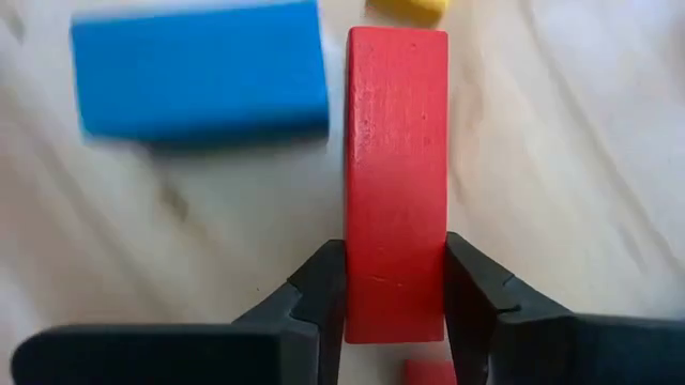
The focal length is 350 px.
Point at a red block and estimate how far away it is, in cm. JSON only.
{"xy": [396, 162], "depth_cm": 9.5}
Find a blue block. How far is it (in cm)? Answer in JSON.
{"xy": [196, 76], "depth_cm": 8.4}
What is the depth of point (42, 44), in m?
0.11
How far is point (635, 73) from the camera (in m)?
0.12
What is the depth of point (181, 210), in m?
0.11
